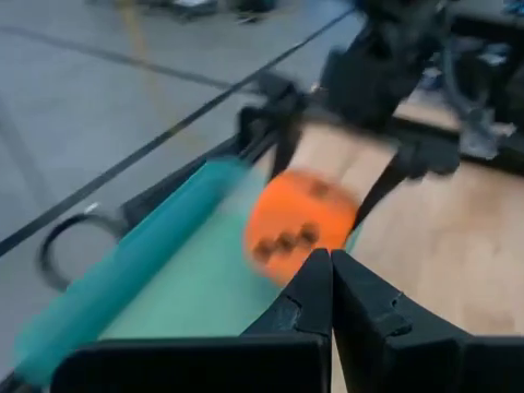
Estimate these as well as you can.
Is the fingertip distance to the orange die at (299, 223) shorter than 300 mm? -> yes
